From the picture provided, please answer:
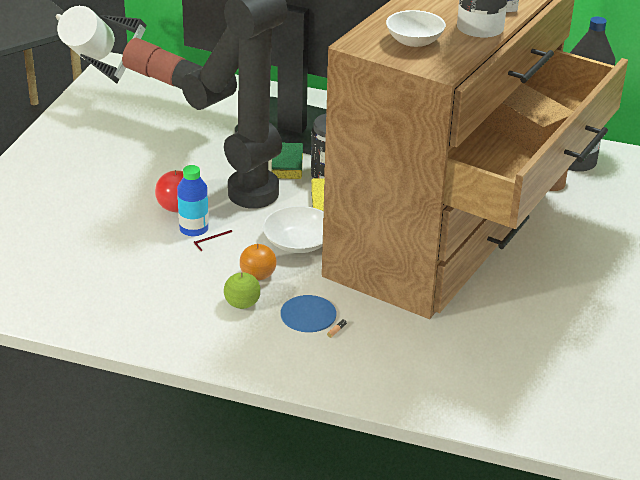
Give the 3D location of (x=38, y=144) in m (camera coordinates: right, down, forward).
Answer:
(-0.570, -0.193, 2.562)

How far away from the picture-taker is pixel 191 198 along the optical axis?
2271 mm

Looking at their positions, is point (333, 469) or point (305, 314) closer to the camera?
point (305, 314)

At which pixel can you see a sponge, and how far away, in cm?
[289, 161], 248.1 cm

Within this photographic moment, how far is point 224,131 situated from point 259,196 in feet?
0.961

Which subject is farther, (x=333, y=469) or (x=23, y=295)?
(x=333, y=469)

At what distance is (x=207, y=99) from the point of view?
96.81 inches

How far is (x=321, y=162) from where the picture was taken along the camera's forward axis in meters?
2.433

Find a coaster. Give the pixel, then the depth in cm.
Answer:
[308, 313], 214.3 cm

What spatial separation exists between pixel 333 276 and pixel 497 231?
1.018 ft

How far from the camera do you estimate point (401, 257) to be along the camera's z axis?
2.106 meters

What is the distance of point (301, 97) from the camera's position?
2550 mm

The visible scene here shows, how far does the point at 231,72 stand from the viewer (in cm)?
238.1

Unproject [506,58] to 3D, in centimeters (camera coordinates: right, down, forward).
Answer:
(29.6, -28.8, 200.8)

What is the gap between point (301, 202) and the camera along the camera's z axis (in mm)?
2417

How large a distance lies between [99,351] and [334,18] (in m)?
0.822

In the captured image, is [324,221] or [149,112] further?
[149,112]

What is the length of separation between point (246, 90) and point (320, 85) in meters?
0.694

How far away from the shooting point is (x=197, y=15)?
2574 millimetres
